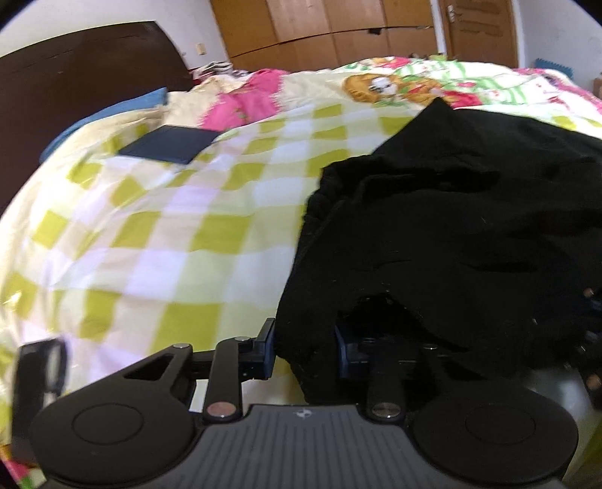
nearer of the point at [488, 301] and the point at [435, 90]	the point at [488, 301]
depth of the point at [251, 321]	0.20 metres
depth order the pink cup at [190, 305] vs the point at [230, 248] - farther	pink cup not visible
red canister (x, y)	not visible
